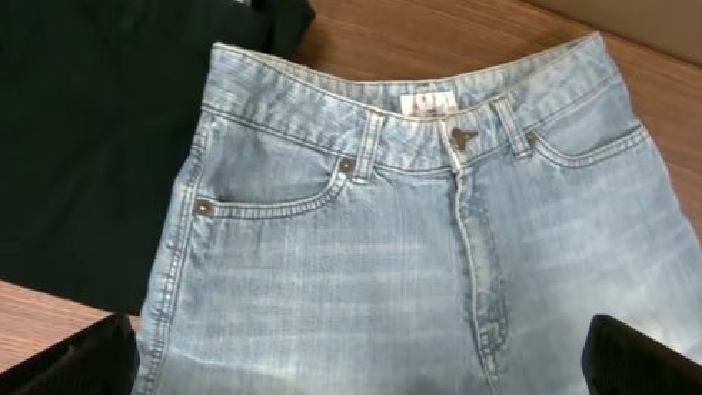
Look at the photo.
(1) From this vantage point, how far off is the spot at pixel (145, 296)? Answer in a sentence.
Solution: As far as I can tell, the spot at pixel (145, 296) is 0.292 meters from the camera.
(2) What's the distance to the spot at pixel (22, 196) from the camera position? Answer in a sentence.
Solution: The spot at pixel (22, 196) is at a depth of 0.283 meters.
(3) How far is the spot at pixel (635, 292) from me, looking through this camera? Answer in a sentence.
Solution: The range from the camera to the spot at pixel (635, 292) is 0.330 meters.
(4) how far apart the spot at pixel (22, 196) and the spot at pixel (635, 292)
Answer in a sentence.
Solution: The spot at pixel (22, 196) and the spot at pixel (635, 292) are 0.412 meters apart.
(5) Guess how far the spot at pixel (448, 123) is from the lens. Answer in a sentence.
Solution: In camera coordinates, the spot at pixel (448, 123) has a depth of 0.328 meters.
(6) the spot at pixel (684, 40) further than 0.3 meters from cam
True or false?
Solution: true
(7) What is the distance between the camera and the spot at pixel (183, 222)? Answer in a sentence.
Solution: The z-distance from the camera to the spot at pixel (183, 222) is 0.284 meters.
